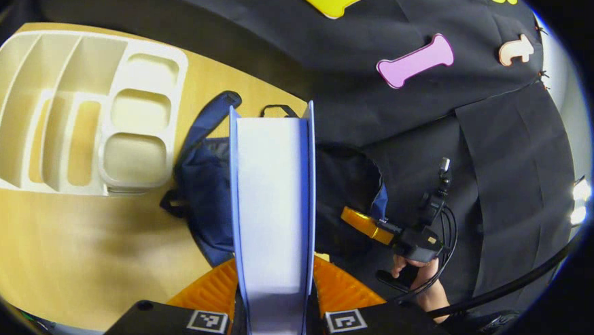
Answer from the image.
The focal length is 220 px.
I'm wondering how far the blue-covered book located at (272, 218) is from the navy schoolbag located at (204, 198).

13.6 inches

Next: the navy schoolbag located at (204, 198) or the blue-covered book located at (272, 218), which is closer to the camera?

The blue-covered book

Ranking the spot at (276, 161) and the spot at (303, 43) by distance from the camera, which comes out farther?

The spot at (303, 43)

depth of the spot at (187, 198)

14.7 inches

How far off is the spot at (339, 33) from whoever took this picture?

16.9 inches

